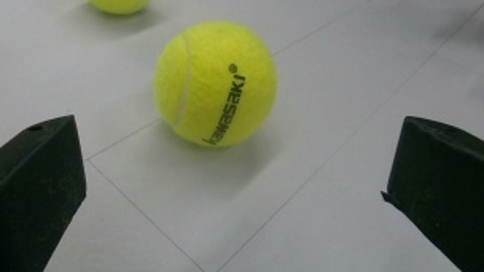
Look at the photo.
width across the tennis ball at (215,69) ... 61 millimeters
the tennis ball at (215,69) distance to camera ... 158 millimeters
